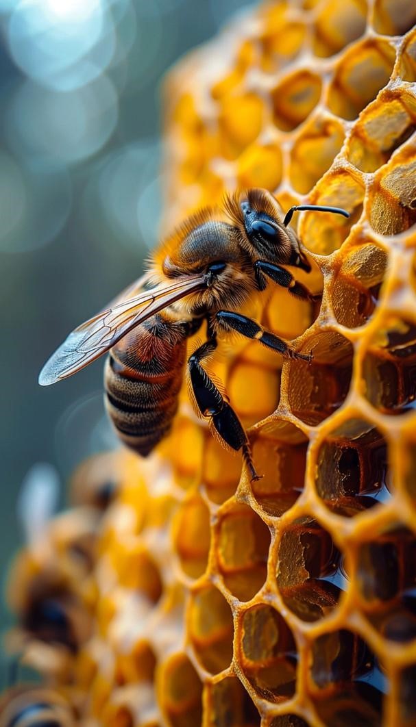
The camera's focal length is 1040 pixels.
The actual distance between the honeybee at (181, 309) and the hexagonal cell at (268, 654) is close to 18 millimeters.
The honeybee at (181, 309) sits 56 millimeters from the camera.
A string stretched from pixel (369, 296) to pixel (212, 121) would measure 20 millimeters.
